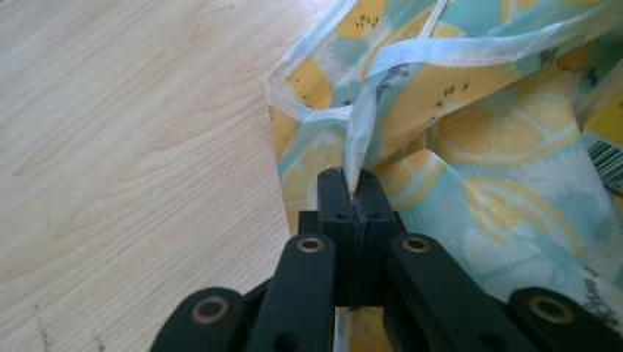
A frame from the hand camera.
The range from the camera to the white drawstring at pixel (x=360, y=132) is 98 mm.
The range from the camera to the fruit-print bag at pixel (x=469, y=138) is 100 mm.
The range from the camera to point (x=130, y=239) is 143 mm.
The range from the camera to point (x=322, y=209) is 83 mm.
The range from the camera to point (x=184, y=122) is 164 mm.
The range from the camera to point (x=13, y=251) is 156 mm.
